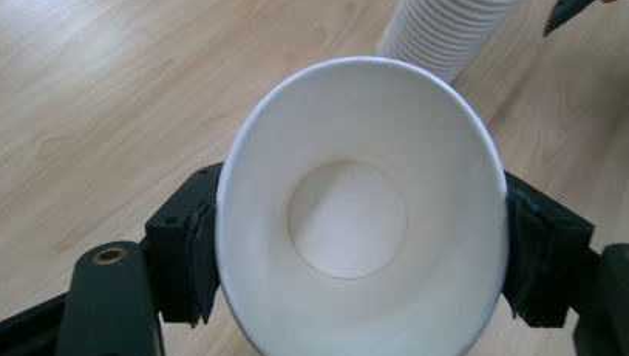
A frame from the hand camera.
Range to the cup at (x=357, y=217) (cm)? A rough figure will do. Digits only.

13

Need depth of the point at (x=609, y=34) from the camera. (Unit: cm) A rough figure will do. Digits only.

37

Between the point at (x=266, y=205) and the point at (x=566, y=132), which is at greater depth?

point at (x=566, y=132)

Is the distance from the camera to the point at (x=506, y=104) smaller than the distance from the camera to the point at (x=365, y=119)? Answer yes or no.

no

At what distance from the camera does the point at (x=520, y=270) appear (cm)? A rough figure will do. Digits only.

8

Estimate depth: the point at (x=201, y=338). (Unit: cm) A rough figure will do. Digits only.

19

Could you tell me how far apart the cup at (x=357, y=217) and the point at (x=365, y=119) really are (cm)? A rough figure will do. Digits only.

4

